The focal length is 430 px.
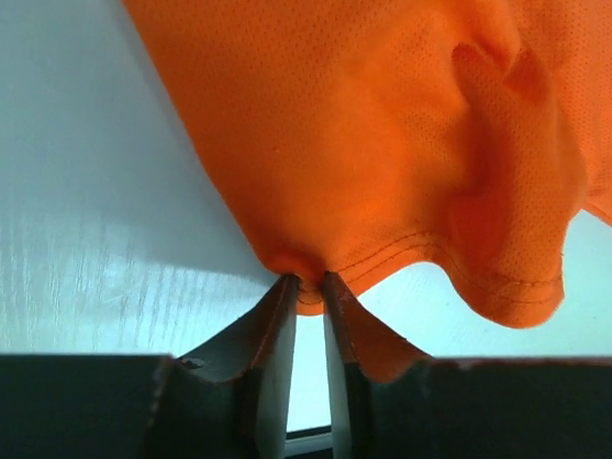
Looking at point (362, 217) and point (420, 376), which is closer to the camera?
point (420, 376)

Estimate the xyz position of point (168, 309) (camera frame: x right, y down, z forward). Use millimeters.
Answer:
(-43, 25, 134)

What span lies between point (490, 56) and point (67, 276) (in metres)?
0.130

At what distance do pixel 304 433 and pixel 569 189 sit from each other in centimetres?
15.9

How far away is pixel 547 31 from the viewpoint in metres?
0.120

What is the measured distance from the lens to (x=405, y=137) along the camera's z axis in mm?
126

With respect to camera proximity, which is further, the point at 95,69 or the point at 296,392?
the point at 296,392

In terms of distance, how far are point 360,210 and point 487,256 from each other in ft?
0.139

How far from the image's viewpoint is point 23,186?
0.099 meters

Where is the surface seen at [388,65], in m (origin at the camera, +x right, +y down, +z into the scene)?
(0.021, -0.042, 0.111)

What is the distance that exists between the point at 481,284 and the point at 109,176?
0.372 ft

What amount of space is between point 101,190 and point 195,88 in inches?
1.35

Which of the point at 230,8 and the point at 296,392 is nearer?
the point at 230,8

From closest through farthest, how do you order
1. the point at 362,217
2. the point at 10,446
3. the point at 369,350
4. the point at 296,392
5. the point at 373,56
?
1. the point at 10,446
2. the point at 369,350
3. the point at 373,56
4. the point at 362,217
5. the point at 296,392

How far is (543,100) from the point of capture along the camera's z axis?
0.398ft

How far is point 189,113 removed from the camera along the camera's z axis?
0.103 m

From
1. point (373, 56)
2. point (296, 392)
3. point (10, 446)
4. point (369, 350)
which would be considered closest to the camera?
point (10, 446)

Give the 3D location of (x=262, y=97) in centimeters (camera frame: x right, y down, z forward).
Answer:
(-1.0, -3.2, 10.3)

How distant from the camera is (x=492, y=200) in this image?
0.131m

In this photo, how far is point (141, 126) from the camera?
100mm

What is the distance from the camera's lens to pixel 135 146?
0.336 ft

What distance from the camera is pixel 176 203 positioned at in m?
0.115
